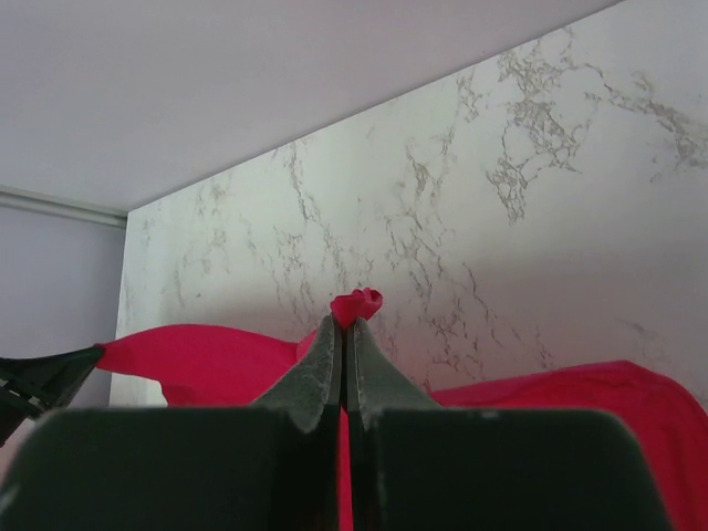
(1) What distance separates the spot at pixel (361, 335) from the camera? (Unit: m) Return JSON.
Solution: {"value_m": 0.122}
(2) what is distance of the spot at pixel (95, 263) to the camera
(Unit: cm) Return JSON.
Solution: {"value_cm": 81.5}
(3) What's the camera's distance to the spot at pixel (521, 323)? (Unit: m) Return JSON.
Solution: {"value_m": 0.300}
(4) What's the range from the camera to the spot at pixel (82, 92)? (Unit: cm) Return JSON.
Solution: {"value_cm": 41.1}
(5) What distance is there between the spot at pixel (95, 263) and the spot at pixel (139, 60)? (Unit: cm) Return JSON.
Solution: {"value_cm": 57.4}
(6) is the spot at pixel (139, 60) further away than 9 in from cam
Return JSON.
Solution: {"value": true}
